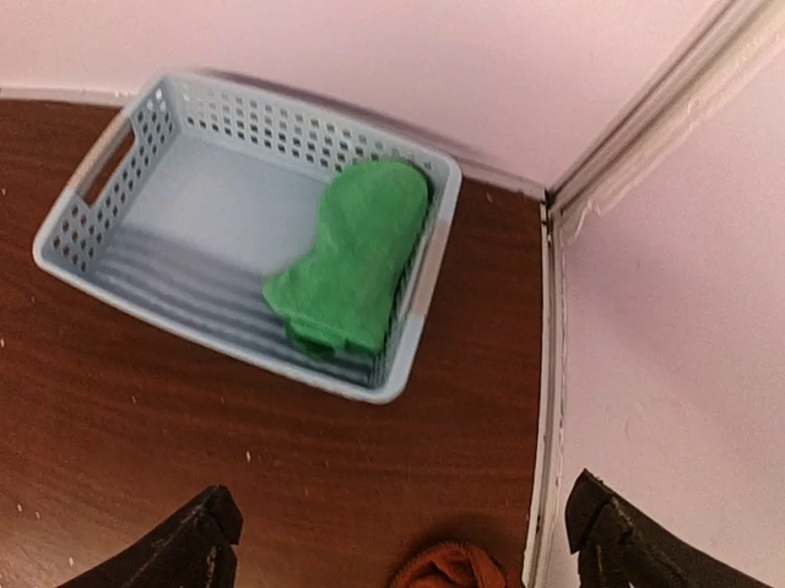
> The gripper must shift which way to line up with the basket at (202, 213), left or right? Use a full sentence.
Horizontally, the basket at (202, 213) is offset from the gripper to the left.
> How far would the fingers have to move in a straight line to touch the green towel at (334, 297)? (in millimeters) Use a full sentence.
Measured at the fingertips, my distance to the green towel at (334, 297) is 207 mm.
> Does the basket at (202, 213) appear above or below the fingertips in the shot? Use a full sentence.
The basket at (202, 213) appears above the fingertips in the shot.
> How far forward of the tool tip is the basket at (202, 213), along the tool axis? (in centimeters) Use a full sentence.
The forward offset of the basket at (202, 213) from the gripper's fingertips along the tool axis is 28.7 cm.
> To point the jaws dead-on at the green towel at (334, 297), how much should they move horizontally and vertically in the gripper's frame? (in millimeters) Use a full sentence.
To line the gripper up with the green towel at (334, 297) in its own frame, it should move 47 mm left and 32 mm down.
